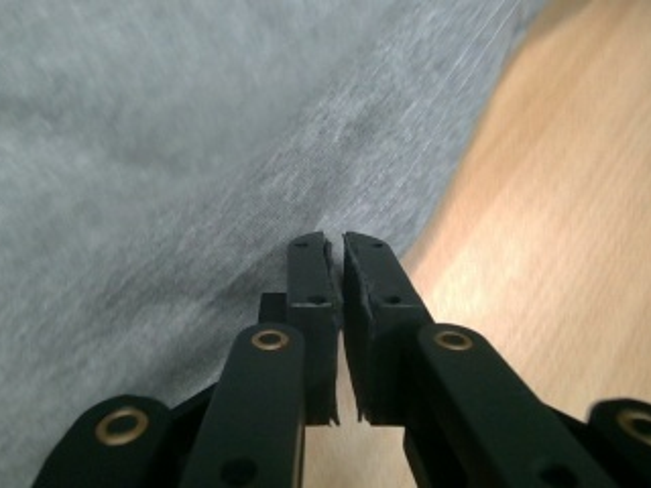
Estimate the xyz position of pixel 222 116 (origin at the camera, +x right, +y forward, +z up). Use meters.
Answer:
(-0.031, 0.130, 0.038)

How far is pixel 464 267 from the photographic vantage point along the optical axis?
0.480 ft

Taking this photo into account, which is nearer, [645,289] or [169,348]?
[169,348]

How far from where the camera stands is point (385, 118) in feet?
0.445

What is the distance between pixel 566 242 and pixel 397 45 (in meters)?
0.088

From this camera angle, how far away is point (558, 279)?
0.153 metres

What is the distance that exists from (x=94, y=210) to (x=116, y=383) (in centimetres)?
4.3

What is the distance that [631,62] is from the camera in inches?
7.41

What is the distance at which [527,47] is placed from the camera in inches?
7.02

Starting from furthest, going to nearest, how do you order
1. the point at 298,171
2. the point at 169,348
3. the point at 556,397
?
the point at 556,397 → the point at 298,171 → the point at 169,348

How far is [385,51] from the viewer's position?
146mm

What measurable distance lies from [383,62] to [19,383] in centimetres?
13.4

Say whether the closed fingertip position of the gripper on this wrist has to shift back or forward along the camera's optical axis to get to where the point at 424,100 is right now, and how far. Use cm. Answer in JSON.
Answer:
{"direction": "forward", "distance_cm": 2.8}

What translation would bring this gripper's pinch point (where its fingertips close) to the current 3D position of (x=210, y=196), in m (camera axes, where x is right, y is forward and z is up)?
(-0.031, 0.000, 0.020)

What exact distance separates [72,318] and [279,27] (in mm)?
111

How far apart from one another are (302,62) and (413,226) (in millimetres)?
64

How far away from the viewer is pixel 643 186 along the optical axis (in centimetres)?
17.2

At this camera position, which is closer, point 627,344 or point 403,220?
point 403,220

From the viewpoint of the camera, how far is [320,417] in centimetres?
7.8

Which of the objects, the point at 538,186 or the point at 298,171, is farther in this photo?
the point at 538,186

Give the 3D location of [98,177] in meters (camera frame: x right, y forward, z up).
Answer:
(-0.059, 0.111, 0.017)

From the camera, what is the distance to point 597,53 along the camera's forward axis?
185 millimetres

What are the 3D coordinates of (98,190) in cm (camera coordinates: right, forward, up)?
(-5.9, 10.9, 1.4)

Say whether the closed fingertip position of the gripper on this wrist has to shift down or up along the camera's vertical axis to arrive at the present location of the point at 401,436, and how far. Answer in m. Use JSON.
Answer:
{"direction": "down", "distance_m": 0.047}

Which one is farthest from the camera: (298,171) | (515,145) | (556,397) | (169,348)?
(515,145)

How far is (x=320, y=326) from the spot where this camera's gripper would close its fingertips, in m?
0.037

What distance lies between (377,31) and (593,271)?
0.360 ft
